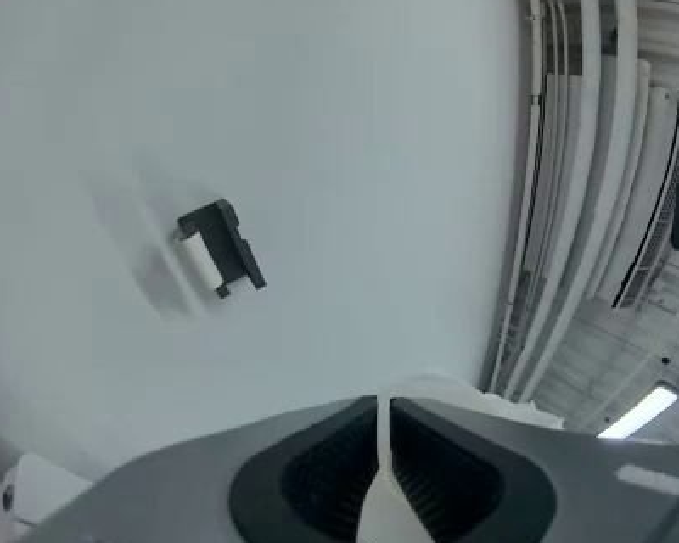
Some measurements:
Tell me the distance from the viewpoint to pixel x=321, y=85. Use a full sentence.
Pixel x=321, y=85 has a depth from the camera of 53.0 centimetres.
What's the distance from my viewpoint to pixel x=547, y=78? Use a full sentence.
Along the camera's viewing axis, pixel x=547, y=78 is 88.2 centimetres out.
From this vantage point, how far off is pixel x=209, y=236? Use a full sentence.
The distance between the lens and pixel x=209, y=236 is 52.5 centimetres.
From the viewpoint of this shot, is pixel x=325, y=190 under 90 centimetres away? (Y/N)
Y.
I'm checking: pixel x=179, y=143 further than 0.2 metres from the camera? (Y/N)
Y.
